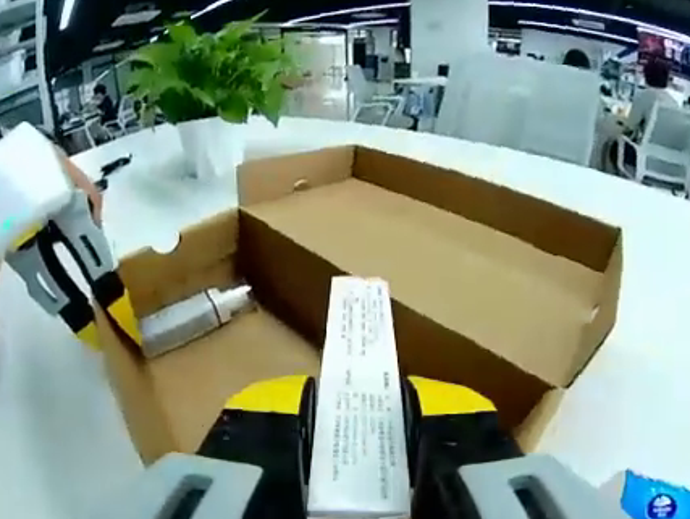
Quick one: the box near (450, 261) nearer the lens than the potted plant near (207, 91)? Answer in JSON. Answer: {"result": true}
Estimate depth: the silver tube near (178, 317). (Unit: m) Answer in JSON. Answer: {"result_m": 0.278}
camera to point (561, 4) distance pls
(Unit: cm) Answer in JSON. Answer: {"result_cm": 304.7}
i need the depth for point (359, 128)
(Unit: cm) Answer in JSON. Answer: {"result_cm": 99.7}
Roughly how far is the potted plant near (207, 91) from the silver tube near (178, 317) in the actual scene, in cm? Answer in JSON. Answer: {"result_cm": 47.8}
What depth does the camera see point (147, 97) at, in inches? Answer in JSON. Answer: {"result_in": 21.8}
